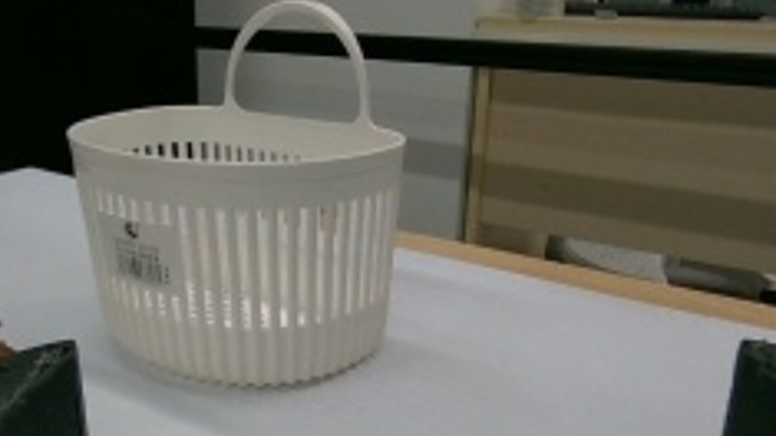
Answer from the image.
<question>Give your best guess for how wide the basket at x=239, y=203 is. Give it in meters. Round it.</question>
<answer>0.14 meters</answer>
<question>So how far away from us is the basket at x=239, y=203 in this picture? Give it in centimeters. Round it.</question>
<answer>27 centimeters</answer>
